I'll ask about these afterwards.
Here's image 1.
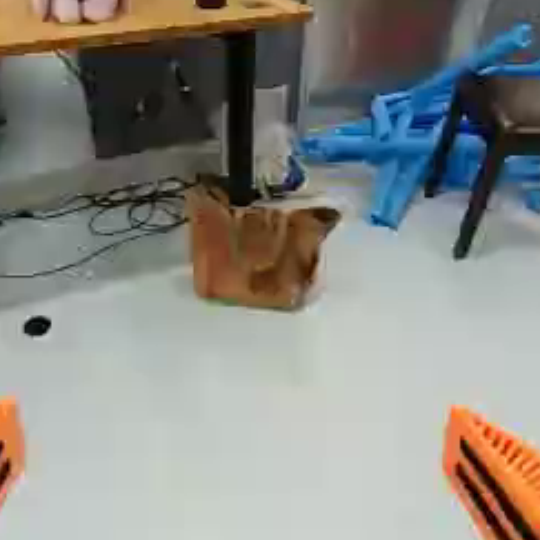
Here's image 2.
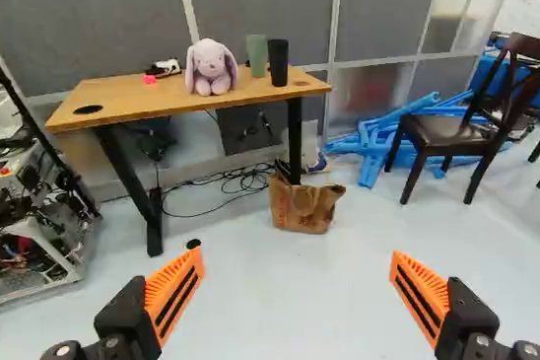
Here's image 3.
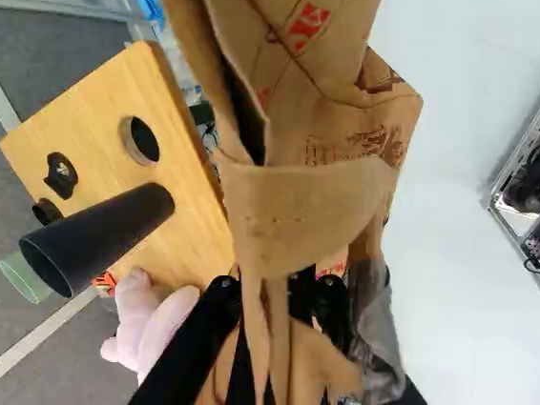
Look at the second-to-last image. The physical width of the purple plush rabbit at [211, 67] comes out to 0.6 feet.
